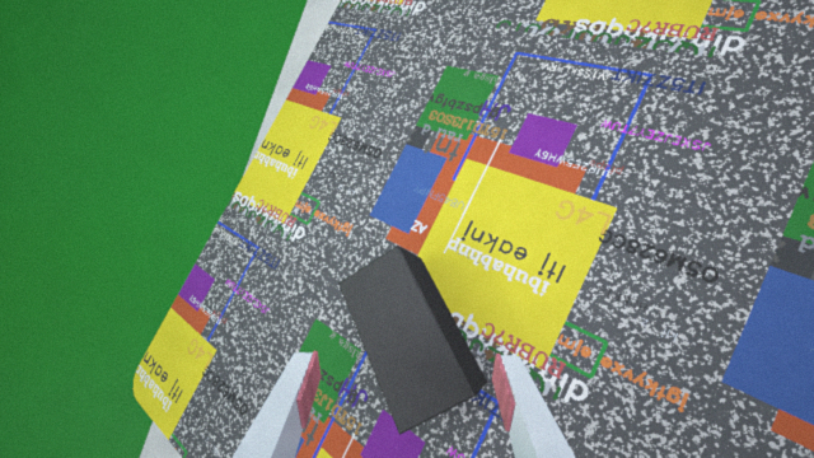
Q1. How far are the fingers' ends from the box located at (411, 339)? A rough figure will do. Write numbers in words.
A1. Three centimetres

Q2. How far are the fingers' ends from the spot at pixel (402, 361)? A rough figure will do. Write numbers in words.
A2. Three centimetres

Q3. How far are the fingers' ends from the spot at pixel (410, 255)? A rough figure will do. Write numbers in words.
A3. Seven centimetres

